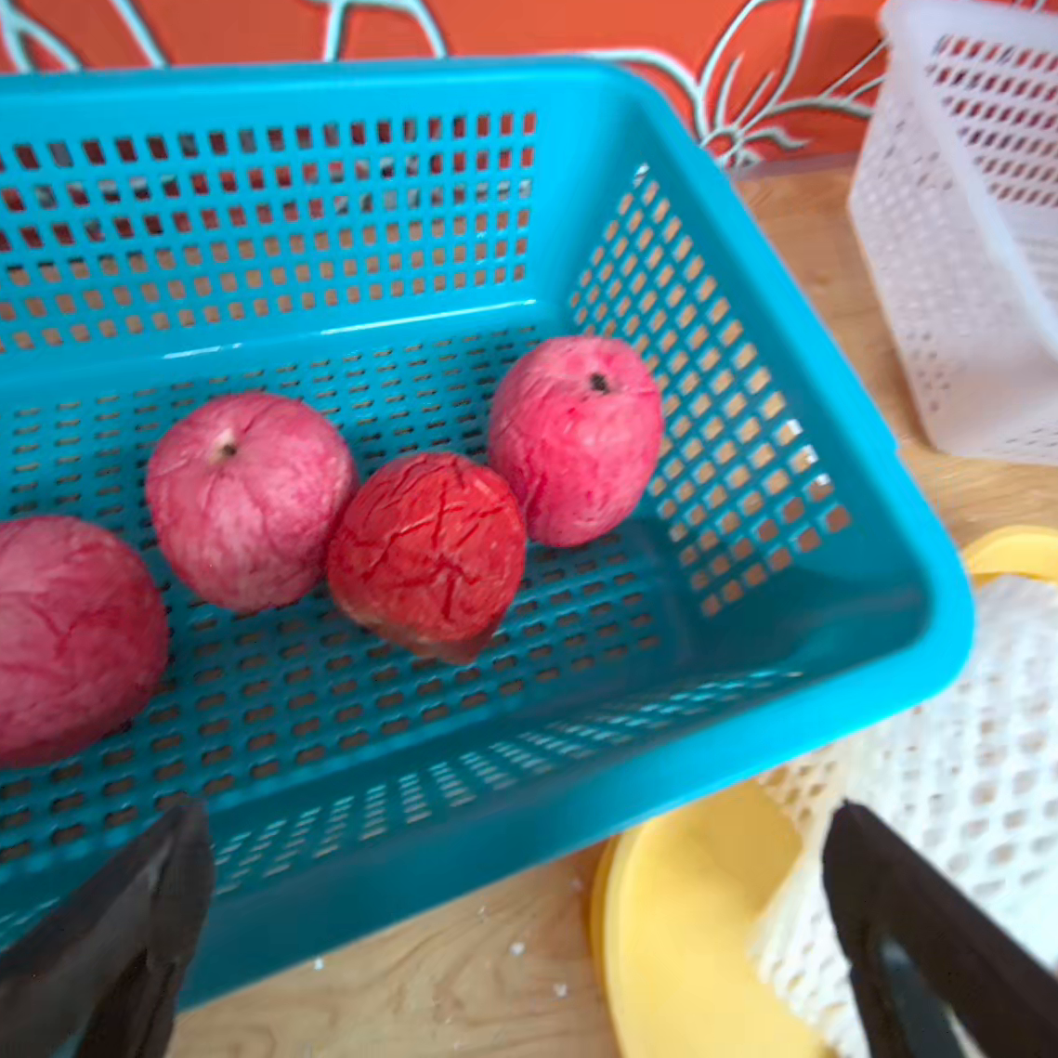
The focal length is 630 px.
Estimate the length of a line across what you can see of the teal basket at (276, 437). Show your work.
Actual size ≈ 25.8 cm
Edge pixels: (261, 69), (298, 960)
Size in pixels = √((298 - 261)² + (960 - 69)²) = 892 px
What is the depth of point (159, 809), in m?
0.210
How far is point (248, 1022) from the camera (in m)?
0.189
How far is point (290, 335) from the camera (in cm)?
30.1
